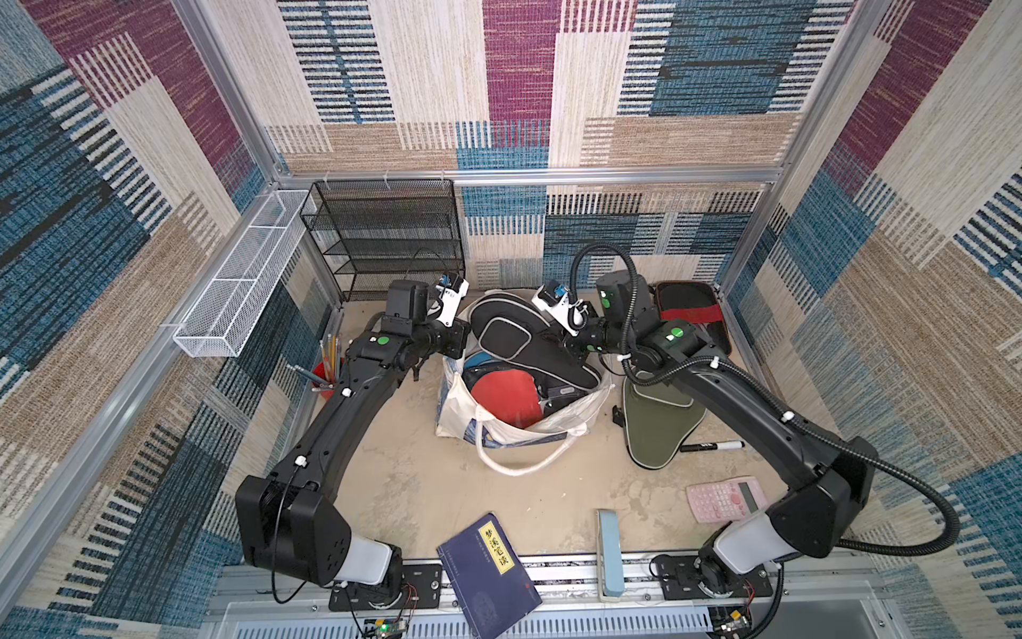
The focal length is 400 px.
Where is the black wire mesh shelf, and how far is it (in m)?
(401, 233), 1.117 m
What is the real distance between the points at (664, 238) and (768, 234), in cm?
25.5
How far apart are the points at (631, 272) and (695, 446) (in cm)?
56.4
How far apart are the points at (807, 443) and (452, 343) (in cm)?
52.1
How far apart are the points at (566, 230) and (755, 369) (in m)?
0.64
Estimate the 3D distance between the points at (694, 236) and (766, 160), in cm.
24.5
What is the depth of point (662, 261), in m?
1.20
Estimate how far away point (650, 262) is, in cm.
120.7
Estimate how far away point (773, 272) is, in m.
1.03
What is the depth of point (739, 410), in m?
0.47
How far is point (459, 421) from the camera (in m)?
0.78
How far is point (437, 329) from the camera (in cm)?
68.9
